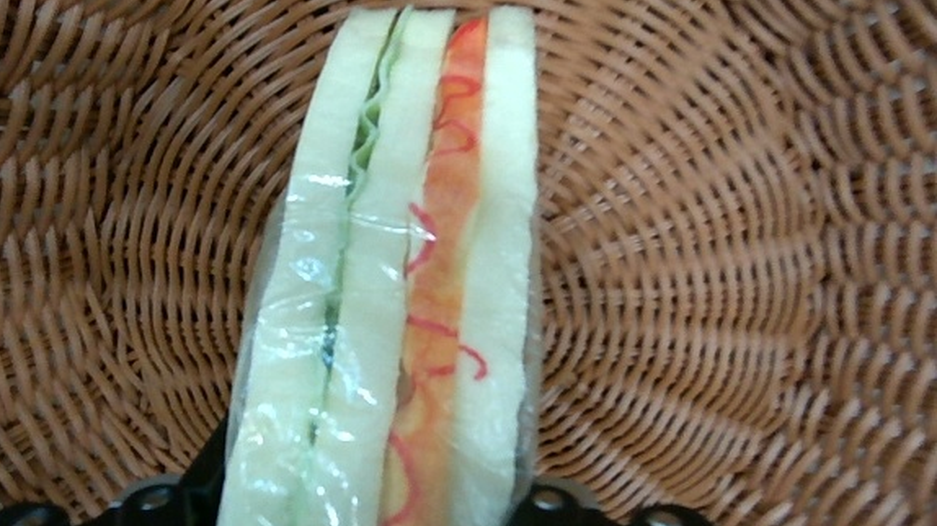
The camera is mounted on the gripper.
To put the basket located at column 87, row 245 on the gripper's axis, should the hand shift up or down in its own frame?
up
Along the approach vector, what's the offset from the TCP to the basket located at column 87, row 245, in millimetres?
about 35 millimetres
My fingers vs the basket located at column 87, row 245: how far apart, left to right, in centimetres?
left: 8.8 centimetres
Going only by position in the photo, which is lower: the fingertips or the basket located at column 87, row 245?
the fingertips
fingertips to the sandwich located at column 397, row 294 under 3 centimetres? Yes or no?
no
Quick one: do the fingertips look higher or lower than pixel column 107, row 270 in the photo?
lower
